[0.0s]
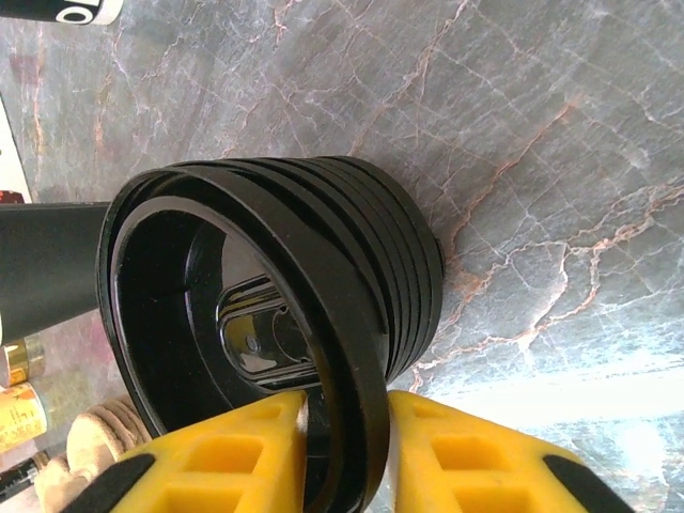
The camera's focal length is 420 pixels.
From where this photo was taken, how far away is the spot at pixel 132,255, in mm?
119 mm.
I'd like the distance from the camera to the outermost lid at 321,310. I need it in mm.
76 mm.
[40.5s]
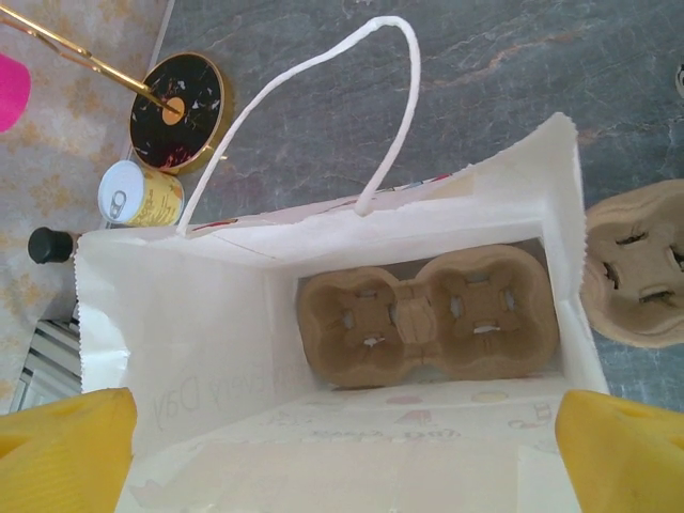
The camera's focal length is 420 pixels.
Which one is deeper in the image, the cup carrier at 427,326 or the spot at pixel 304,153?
The spot at pixel 304,153.
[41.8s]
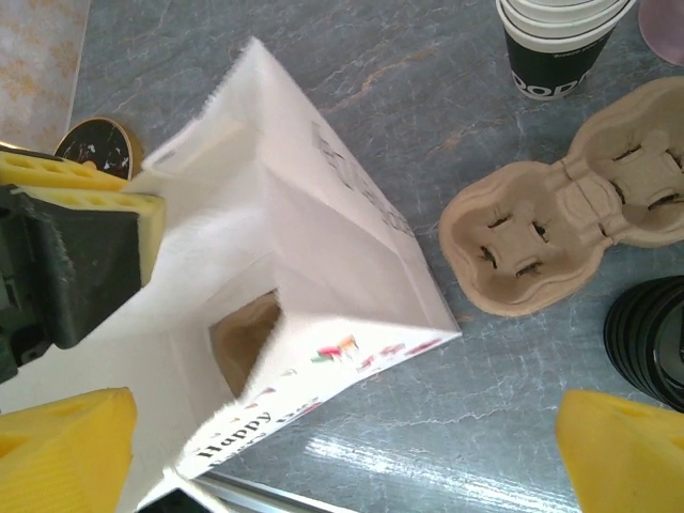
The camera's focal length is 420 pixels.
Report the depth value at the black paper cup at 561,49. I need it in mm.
282 mm.
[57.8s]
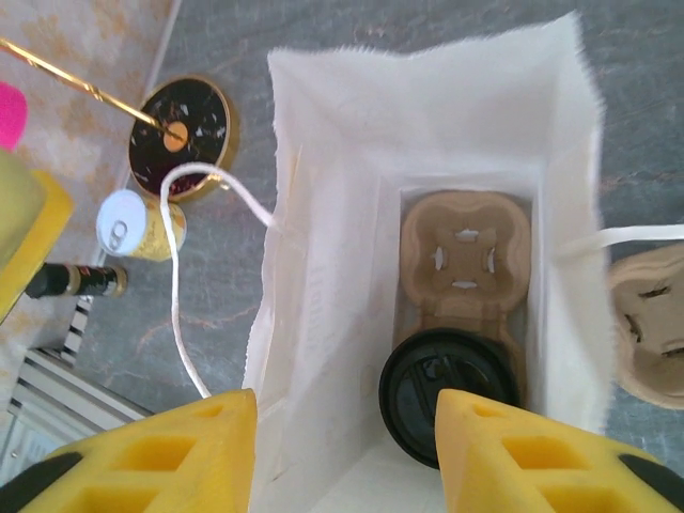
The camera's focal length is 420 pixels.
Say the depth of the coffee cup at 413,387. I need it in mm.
274 mm.
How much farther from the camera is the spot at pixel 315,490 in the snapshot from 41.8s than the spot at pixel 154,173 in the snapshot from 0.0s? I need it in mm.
303 mm.
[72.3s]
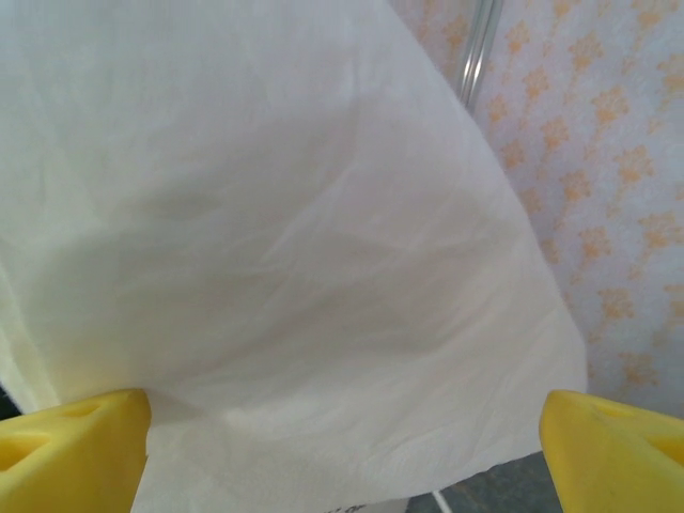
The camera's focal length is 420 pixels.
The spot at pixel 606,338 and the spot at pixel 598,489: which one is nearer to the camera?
The spot at pixel 598,489.
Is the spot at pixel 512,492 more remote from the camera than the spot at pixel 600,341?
No.
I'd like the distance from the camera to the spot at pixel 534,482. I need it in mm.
529 mm.
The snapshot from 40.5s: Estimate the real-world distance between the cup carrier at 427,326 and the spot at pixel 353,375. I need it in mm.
83 mm.
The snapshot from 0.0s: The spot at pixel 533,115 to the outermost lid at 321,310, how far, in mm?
98 mm.
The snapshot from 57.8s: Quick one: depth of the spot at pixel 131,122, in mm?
622 mm.
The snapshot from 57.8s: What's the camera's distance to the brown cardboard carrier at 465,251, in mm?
389 mm.
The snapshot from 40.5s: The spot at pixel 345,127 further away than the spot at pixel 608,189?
Yes.
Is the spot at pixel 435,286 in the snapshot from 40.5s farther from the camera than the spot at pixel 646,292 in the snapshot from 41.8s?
Yes.
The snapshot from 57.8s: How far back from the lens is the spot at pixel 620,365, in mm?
290 mm.
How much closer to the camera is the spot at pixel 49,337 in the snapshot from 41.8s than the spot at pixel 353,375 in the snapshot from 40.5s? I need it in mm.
216 mm.
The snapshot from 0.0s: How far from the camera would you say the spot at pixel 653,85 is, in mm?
110 mm.
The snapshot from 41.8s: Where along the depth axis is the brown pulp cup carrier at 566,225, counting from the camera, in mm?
307 mm.
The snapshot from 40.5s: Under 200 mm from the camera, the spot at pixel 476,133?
No.
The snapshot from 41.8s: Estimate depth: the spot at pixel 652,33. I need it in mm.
340 mm.
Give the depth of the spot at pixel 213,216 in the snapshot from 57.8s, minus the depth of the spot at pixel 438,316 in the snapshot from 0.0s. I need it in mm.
349 mm.
